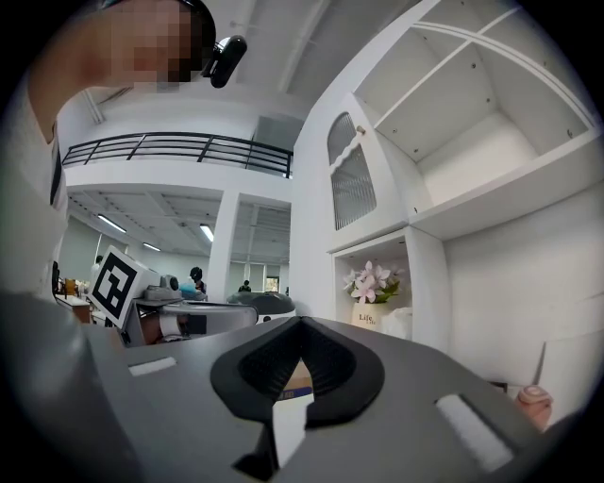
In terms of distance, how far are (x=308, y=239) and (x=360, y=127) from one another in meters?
1.058

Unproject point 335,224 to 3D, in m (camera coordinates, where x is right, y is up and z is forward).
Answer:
(0.111, 0.061, 0.482)

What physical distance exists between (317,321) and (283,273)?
17.626 ft

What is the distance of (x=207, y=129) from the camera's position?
226.7 cm

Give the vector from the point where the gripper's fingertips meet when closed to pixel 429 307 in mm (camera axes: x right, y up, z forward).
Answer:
(267, -81, 115)

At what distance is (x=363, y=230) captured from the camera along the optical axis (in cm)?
34.8

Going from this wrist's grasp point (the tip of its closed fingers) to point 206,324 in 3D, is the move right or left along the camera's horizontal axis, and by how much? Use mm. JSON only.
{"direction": "left", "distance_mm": 88}

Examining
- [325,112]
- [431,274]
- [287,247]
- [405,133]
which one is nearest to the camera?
[431,274]

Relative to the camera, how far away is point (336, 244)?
1.490 feet

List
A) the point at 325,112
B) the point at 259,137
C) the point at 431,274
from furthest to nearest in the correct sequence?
the point at 259,137
the point at 325,112
the point at 431,274

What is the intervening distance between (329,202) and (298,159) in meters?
1.929

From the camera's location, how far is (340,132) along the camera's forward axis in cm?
50.4

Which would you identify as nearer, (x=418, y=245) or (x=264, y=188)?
(x=418, y=245)

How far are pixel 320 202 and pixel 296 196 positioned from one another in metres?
0.806

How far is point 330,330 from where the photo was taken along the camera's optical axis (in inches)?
3.37

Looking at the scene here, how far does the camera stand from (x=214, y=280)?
1.422 meters

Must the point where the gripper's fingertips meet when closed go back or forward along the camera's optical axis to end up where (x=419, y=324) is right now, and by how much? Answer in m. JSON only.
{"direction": "forward", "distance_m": 0.089}

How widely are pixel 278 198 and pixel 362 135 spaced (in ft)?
5.920

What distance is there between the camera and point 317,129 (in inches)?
56.82

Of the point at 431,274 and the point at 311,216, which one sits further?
the point at 311,216

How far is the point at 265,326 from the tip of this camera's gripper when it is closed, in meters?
0.026

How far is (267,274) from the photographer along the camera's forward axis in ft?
17.603

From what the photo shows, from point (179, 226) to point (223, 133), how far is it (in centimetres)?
251.4

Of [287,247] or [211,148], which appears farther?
[287,247]

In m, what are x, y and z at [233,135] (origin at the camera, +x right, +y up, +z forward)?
(-1.507, 2.304, 2.486)

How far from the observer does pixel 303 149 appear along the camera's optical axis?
1.891 metres

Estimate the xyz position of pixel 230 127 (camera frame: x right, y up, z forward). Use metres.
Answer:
(-1.635, 2.572, 2.506)
